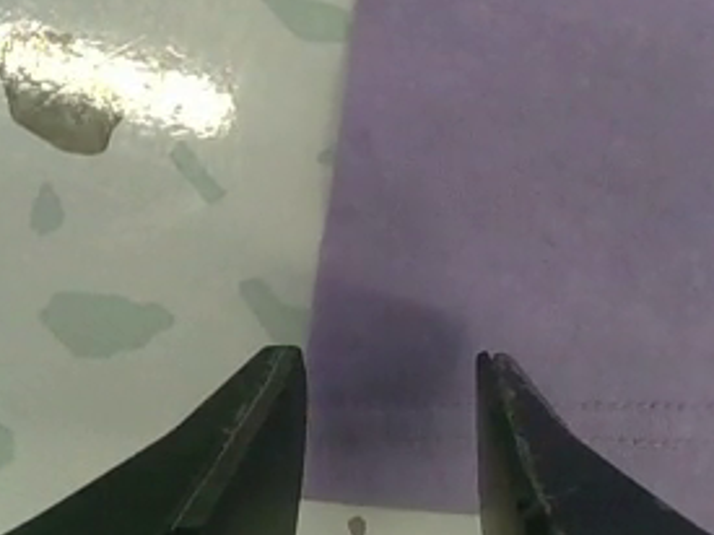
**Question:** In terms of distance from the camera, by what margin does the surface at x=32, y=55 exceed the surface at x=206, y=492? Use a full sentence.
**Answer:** How much farther the surface at x=32, y=55 is than the surface at x=206, y=492 from the camera: 2.4 inches.

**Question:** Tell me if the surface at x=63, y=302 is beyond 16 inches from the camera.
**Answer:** no

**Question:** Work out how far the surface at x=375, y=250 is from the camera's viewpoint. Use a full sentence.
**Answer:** The camera is separated from the surface at x=375, y=250 by 6.4 inches.

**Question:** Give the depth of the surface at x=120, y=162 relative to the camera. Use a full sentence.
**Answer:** The depth of the surface at x=120, y=162 is 6.3 inches.

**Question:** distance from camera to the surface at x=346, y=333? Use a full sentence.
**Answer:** From the viewpoint of this photo, the surface at x=346, y=333 is 6.6 inches away.

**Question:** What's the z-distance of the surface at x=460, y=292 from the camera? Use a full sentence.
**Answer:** Measured from the camera, the surface at x=460, y=292 is 6.5 inches away.

